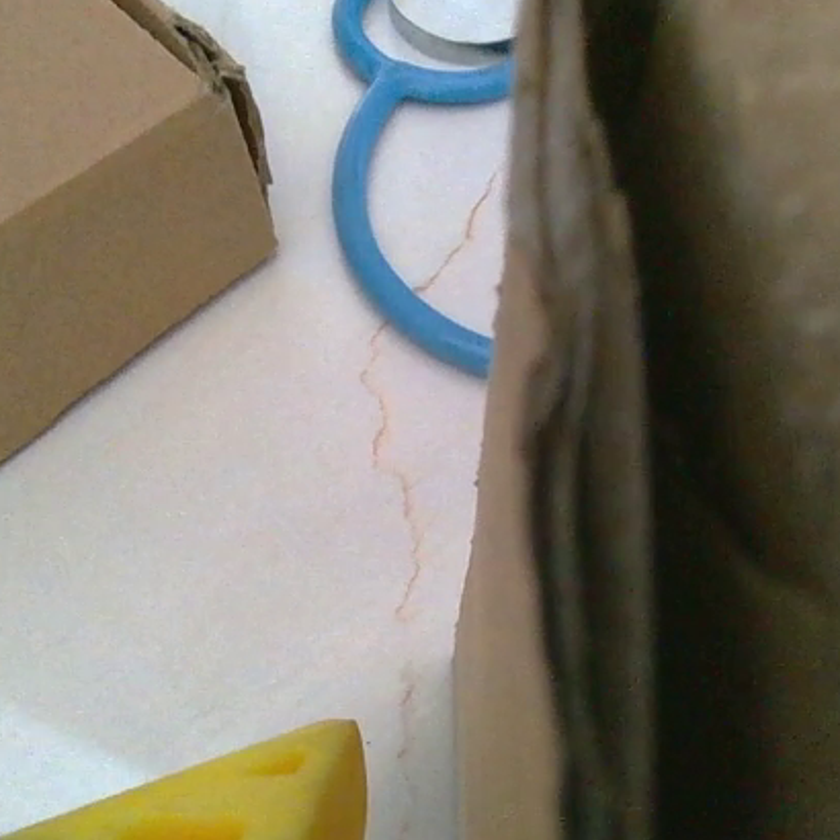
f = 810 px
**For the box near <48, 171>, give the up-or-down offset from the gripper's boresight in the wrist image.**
That's 0.057 m up, gripper frame.

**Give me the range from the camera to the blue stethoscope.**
It's about 0.222 m away.

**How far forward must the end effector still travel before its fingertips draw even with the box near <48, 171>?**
0.083 m forward.

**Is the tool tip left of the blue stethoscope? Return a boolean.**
False

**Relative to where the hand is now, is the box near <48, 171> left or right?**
Going by the photo, left.

